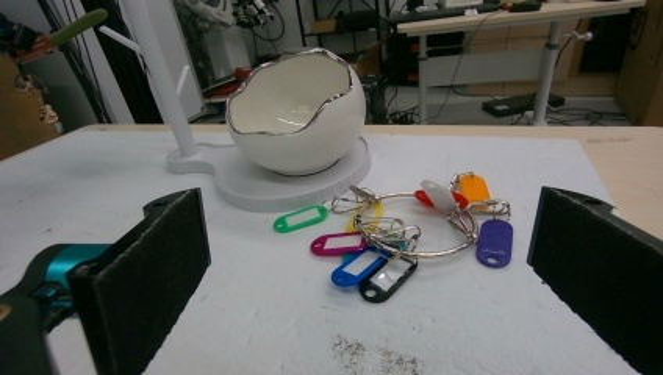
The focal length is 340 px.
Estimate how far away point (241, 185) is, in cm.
33.3
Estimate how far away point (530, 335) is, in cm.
17.8
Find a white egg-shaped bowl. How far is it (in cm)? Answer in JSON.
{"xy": [296, 107], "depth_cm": 37.6}
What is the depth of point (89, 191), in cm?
40.1
